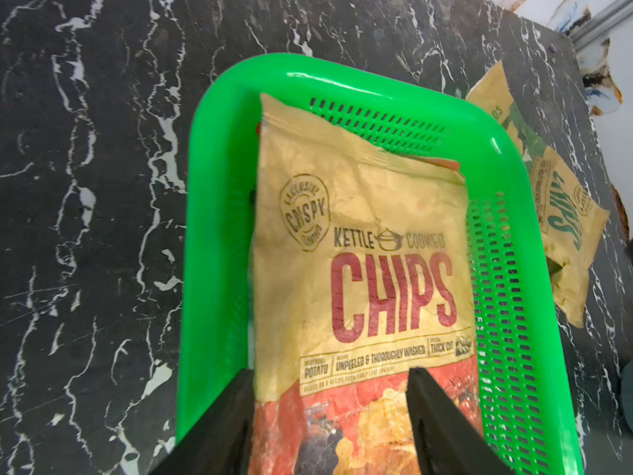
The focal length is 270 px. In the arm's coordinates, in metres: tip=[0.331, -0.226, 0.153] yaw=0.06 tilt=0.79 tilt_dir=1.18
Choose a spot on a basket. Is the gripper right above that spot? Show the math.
Basket: at (410, 119)
Where the gripper would land: (292, 351)
Error right in the image ~ 0.092 m
Error up in the image ~ 0.159 m
Image right, in the arm's axes = (cos(yaw), sin(yaw)) = (cos(0.06), sin(0.06)) = (0.998, 0.060)
Image up, in the arm's axes = (-sin(yaw), cos(yaw)) = (-0.060, 0.998)
Move = error right * image right + error up * image up = 0.092 * (0.998, 0.060) + 0.159 * (-0.060, 0.998) = (0.082, 0.164) m
Target = tip + move = (0.331, -0.226) + (0.082, 0.164) = (0.413, -0.062) m
Length of the move = sqrt(0.082**2 + 0.164**2) = 0.183 m
Lined up (within 0.02 m)? 0.183 >= 0.02, so no
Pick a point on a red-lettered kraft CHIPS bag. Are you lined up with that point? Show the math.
Red-lettered kraft CHIPS bag: at (362, 289)
Where the gripper would land: (292, 351)
Error right in the image ~ 0.049 m
Error up in the image ~ 0.032 m
Image right, in the arm's axes = (cos(yaw), sin(yaw)) = (cos(0.06), sin(0.06)) = (0.998, 0.060)
Image up, in the arm's axes = (-sin(yaw), cos(yaw)) = (-0.060, 0.998)
Move = error right * image right + error up * image up = 0.049 * (0.998, 0.060) + 0.032 * (-0.060, 0.998) = (0.047, 0.035) m
Target = tip + move = (0.331, -0.226) + (0.047, 0.035) = (0.378, -0.191) m
Length of the move = sqrt(0.047**2 + 0.035**2) = 0.059 m
Lined up (within 0.02 m)? 0.059 >= 0.02, so no
